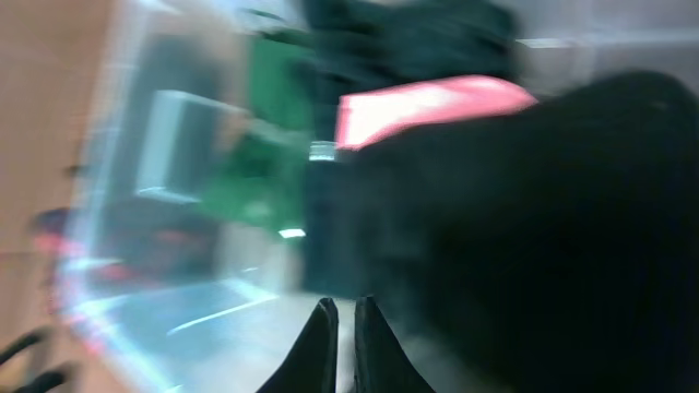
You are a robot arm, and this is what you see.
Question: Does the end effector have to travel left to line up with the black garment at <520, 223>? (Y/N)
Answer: N

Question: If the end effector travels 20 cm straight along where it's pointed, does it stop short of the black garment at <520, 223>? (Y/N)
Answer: N

